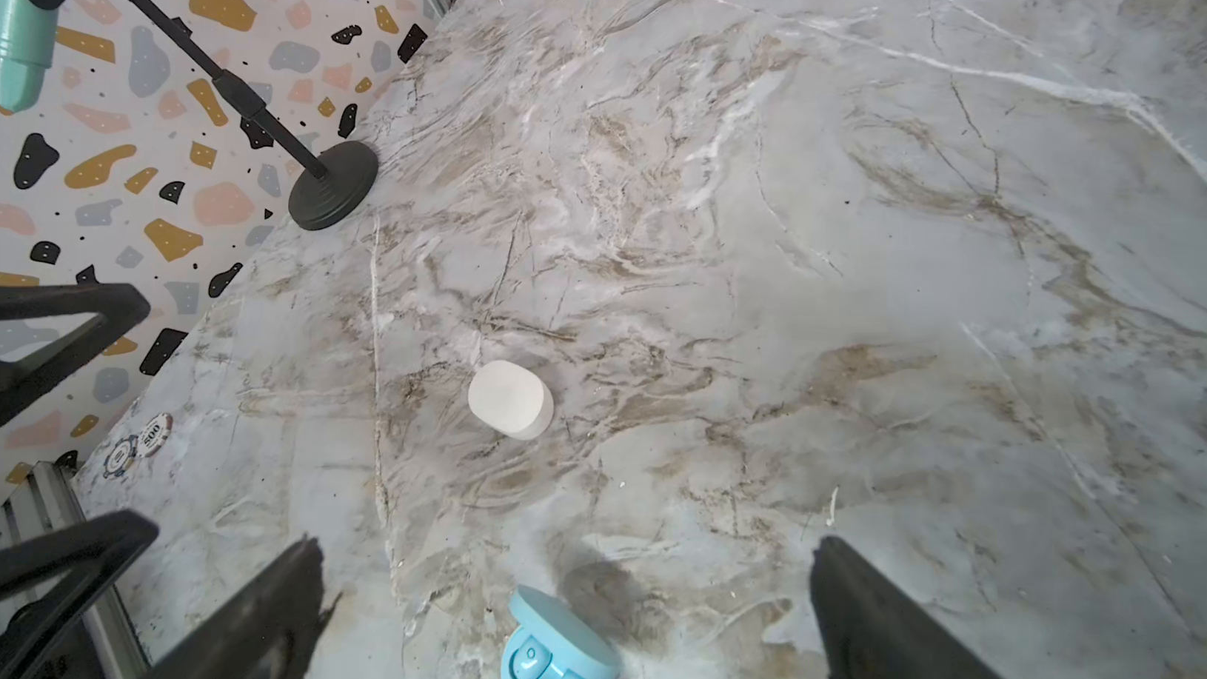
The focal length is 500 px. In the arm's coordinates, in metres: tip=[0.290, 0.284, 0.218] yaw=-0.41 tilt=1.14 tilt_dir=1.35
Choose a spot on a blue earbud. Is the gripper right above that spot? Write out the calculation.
Blue earbud: pixel (526, 670)
Going straight down, the gripper lands at: (720, 636)
Gap right in the picture ≈ -0.093 m
Gap up in the picture ≈ -0.013 m
Picture right, in the arm's axes = (cos(yaw), sin(yaw)) = (cos(-0.41), sin(-0.41)) = (0.917, -0.399)
Picture up, in the arm's axes = (-sin(yaw), cos(yaw)) = (0.399, 0.917)
Move = gap right × picture right + gap up × picture up = -0.093 × (0.917, -0.399) + (-0.013) × (0.399, 0.917) = (-0.090, 0.025) m
New position = tip + move = (0.290, 0.284) + (-0.090, 0.025) = (0.200, 0.309) m
Distance to move = √((-0.090)² + 0.025²) = 0.093 m
Lined up (within 0.02 m)? 0.093 ≥ 0.02, so no
